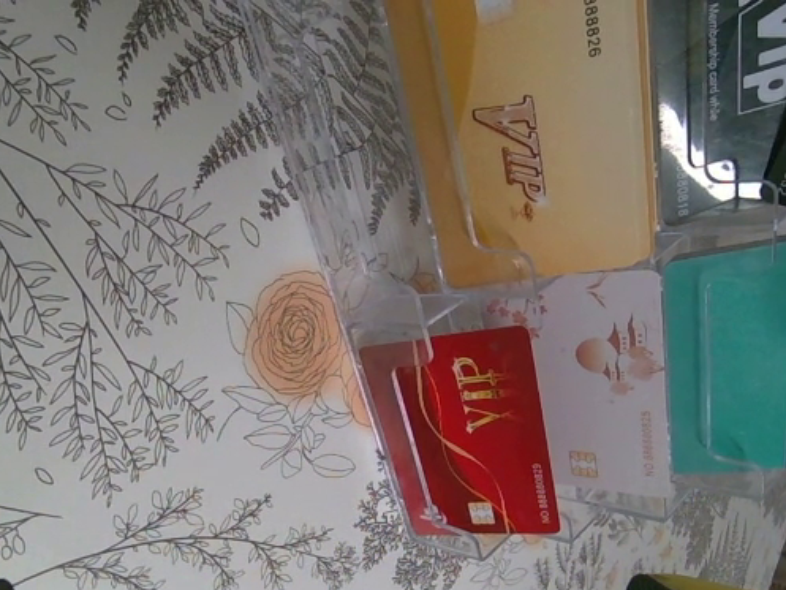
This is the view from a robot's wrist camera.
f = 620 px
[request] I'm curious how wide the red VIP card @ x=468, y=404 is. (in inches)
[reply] 1.7 inches.
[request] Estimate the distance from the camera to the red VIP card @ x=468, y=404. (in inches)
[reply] 7.9 inches.
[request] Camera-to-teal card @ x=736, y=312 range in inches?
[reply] 7.5 inches.
